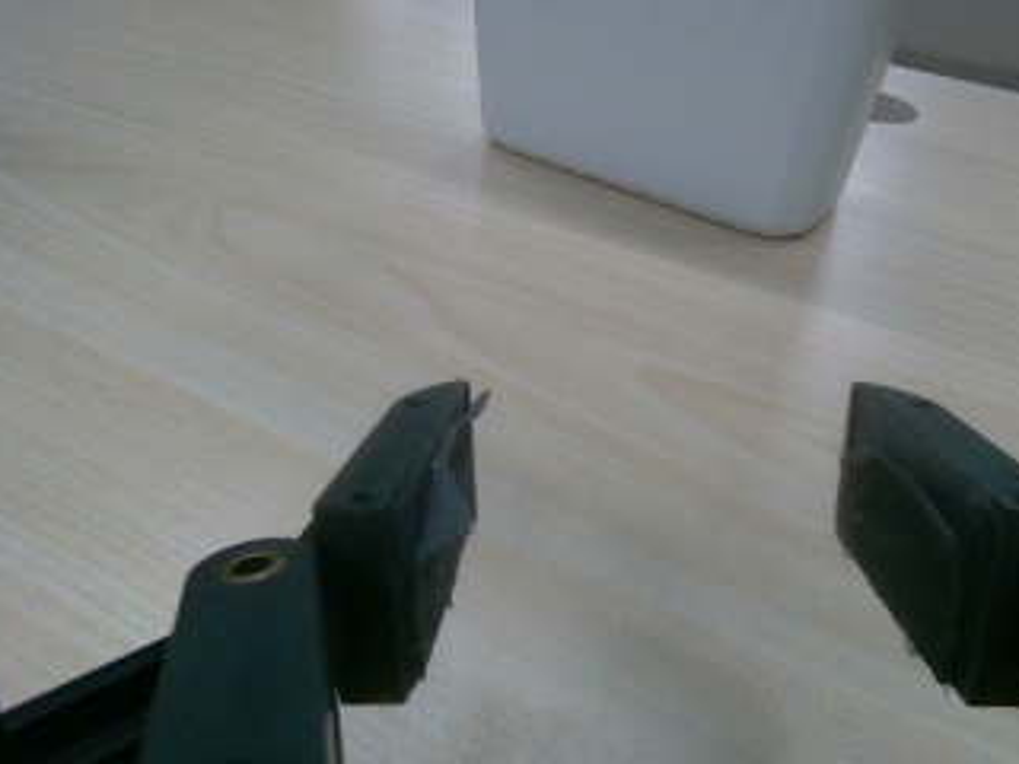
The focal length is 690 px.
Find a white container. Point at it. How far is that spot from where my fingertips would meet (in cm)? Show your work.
Where the fingertips would meet: at (649, 422), depth ≈ 11.2 cm
White container: at (695, 100), depth ≈ 22.5 cm
Forward = object depth - fingertip depth = 22.5 - 11.2 = 11.3 cm
Right of the fingertips ≈ 2.4 cm
Down from the fingertips ≈ -9.8 cm
Straight-line distance = √(forward² + right² + down²) = √(11.3² + 2.4² + (-9.8)²) = 15.1 cm
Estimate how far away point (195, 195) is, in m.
0.239
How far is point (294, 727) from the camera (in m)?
0.047
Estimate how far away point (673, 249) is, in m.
0.237
